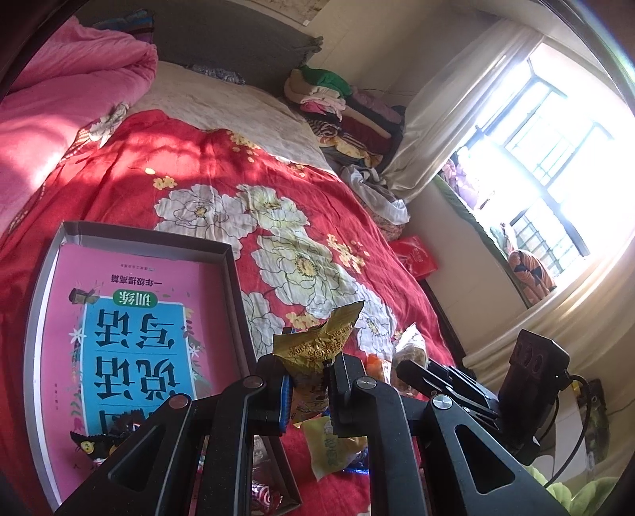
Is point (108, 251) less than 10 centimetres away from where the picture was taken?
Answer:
No
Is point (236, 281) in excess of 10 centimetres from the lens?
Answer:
Yes
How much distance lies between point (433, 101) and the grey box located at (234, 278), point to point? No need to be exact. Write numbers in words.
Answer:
Two hundred one centimetres
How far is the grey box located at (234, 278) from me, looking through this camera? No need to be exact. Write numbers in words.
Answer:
Twenty-seven centimetres
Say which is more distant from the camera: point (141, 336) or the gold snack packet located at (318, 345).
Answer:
Point (141, 336)
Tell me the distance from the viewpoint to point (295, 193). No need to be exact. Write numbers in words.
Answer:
Fifty-five centimetres
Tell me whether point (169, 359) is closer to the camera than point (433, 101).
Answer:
Yes
